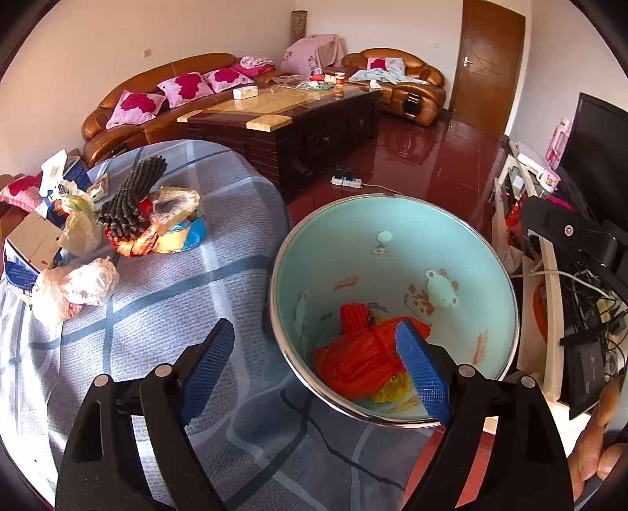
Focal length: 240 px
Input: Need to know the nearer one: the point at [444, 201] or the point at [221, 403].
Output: The point at [221, 403]
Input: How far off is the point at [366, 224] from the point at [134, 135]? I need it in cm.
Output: ~193.5 cm
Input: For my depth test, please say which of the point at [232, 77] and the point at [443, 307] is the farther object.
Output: The point at [232, 77]
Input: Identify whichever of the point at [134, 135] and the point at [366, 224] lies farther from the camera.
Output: The point at [134, 135]
